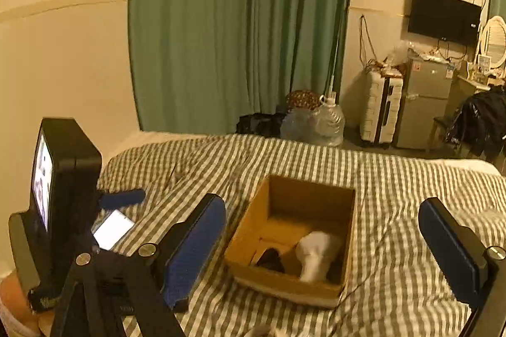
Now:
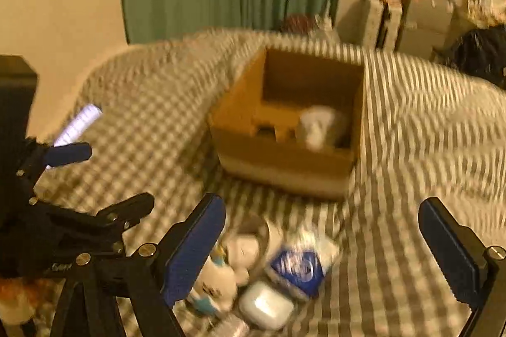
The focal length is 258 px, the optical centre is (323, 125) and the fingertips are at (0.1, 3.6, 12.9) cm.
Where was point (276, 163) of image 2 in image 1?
[280, 287]
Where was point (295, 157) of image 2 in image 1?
[295, 286]
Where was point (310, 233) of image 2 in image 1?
out of view
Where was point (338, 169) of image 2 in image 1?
[330, 293]
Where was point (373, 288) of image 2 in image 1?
out of view
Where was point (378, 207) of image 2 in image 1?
[363, 319]
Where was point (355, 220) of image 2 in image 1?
[344, 326]
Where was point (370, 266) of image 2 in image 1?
out of view
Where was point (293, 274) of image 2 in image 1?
out of view
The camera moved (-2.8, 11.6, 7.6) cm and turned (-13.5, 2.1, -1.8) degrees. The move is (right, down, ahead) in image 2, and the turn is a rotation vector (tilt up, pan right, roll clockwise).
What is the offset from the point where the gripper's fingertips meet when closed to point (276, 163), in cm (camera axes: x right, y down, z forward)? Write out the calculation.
Same point in image 1: (280, 287)
Lens distortion: too large to triangulate
Depth by eye ≈ 30.9 cm
Right of the camera ≈ -5.7 cm
Down from the camera ≈ 4.7 cm
Offset = (right, down, depth) - fingertips = (-5.7, 4.7, 30.9) - (0.1, 3.6, 12.9) = (-5.8, 1.1, 18.0) cm
Would closing now pinch that exact spot? no
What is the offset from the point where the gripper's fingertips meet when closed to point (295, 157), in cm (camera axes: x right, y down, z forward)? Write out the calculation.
Same point in image 1: (295, 286)
Lens distortion: too large to triangulate
Depth by eye ≈ 29.4 cm
Right of the camera = (x - centre x) × depth / focal length = (295 - 323) × 29.4 / 258 = -3.2 cm
Down from the camera = (y - centre y) × depth / focal length = (157 - 125) × 29.4 / 258 = 3.6 cm
Offset = (right, down, depth) - fingertips = (-3.2, 3.6, 29.4) - (0.1, 3.6, 12.9) = (-3.3, 0.0, 16.5) cm
Would closing now pinch that exact spot? no
